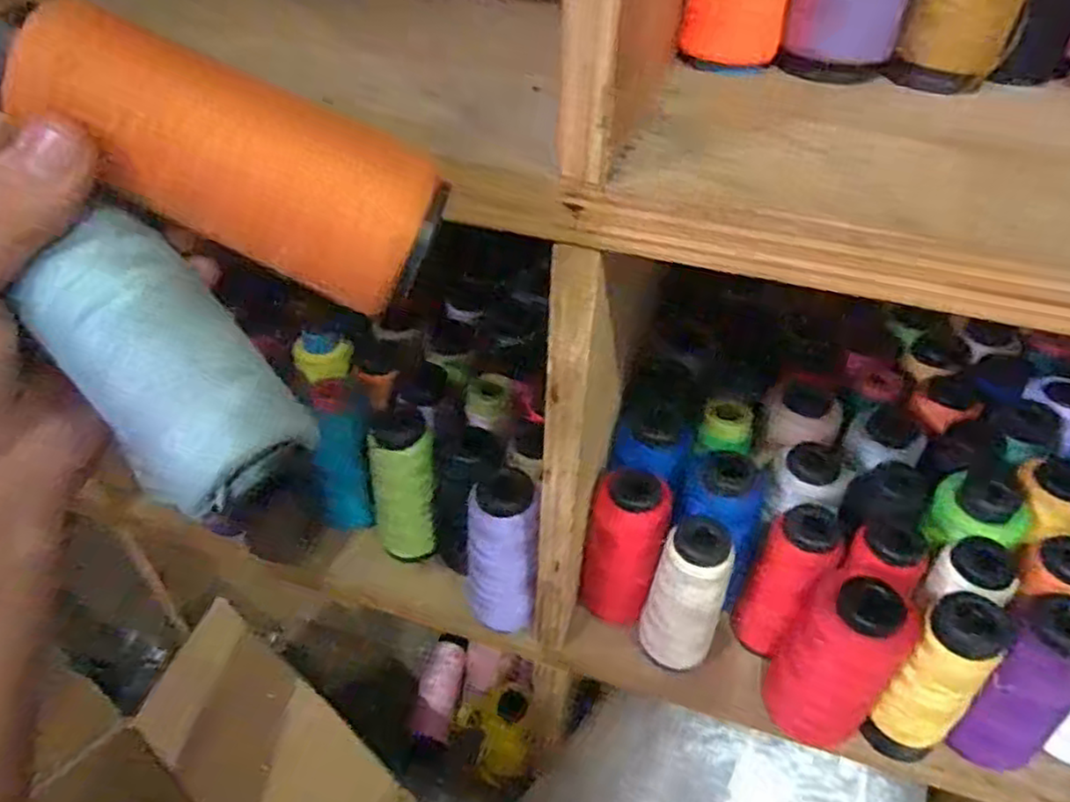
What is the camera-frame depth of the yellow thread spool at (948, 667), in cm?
36.3
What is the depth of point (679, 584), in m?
0.382
